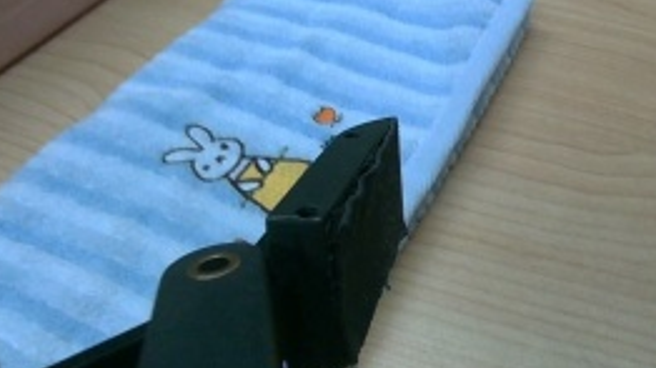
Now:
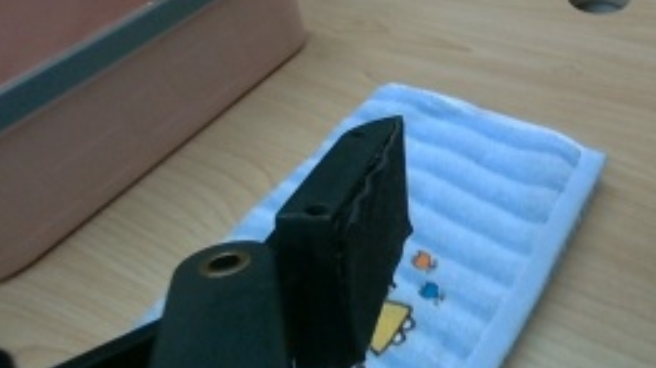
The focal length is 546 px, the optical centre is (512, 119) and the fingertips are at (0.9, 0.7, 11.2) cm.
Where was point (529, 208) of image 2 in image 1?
[449, 51]
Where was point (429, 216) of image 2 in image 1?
[333, 71]
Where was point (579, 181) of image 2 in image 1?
[505, 17]
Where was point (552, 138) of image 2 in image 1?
out of view
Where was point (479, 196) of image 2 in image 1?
[391, 47]
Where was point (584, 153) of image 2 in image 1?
out of view
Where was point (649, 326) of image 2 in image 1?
[593, 158]
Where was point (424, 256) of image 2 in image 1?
[327, 112]
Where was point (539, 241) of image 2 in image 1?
[461, 80]
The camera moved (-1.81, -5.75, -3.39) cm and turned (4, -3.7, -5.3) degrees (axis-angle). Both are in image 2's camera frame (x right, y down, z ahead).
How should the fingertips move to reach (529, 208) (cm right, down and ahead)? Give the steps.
Same point in image 1: (449, 51)
Lens distortion: small
Corrected for the turn = (449, 51) rotated by (-4, 3.7, 5.3) degrees = (489, 86)
Disparity in y = 86 − 208 = -122 px
Pixels from centre = 86 − 119 = -33 px
Depth = (focal length × move down − pixels from centre × move ahead) ÷ disparity = (546 × (-5.75) − (-33) × (-3.39)) ÷ (-122) = (-3139.5 − 111.87) ÷ (-122) = -3251.37 ÷ (-122) = 26.7 cm
Right of the camera = (x − centre x) × depth ÷ focal length = (529 − 512) × 26.7 ÷ 546 = 0.8 cm
Down from the camera = (y − centre y) × depth ÷ focal length = (208 − 119) × 26.7 ÷ 546 = 4.4 cm
From the fingertips = (right, down, depth) − fingertips = (0.8, 4.4, 26.7) − (0.9, 0.7, 11.2) = (-0.1, 3.7, 15.5) cm
Would closing now pinch that exact spot? no
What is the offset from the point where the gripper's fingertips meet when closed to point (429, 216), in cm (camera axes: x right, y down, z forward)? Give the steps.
Same point in image 1: (333, 71)
Lens distortion: small
Corrected for the turn = (333, 71) rotated by (-4, 3.7, 5.3) degrees = (375, 95)
Disparity in y = 95 − 216 = -121 px
Pixels from centre = 95 − 119 = -24 px
Depth = (focal length × move down − pixels from centre × move ahead) ÷ disparity = (546 × (-5.75) − (-24) × (-3.39)) ÷ (-121) = (-3139.5 − 81.36) ÷ (-121) = -3220.86 ÷ (-121) = 26.6 cm
Right of the camera = (x − centre x) × depth ÷ focal length = (429 − 512) × 26.6 ÷ 546 = -4.0 cm
Down from the camera = (y − centre y) × depth ÷ focal length = (216 − 119) × 26.6 ÷ 546 = 4.7 cm
From the fingertips = (right, down, depth) − fingertips = (-4.0, 4.7, 26.6) − (0.9, 0.7, 11.2) = (-4.9, 4.0, 15.4) cm
Would closing now pinch that exact spot? no
